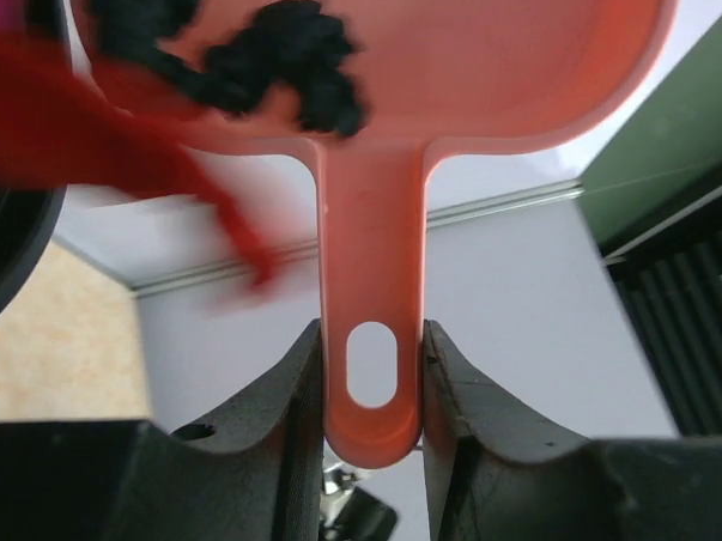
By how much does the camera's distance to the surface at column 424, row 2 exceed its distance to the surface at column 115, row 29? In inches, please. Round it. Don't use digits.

One inch

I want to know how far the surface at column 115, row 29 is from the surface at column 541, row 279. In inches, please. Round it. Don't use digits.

Forty-one inches

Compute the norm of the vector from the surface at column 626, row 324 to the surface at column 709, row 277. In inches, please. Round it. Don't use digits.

Seventy-six inches

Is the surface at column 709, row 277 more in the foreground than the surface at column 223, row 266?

Nope

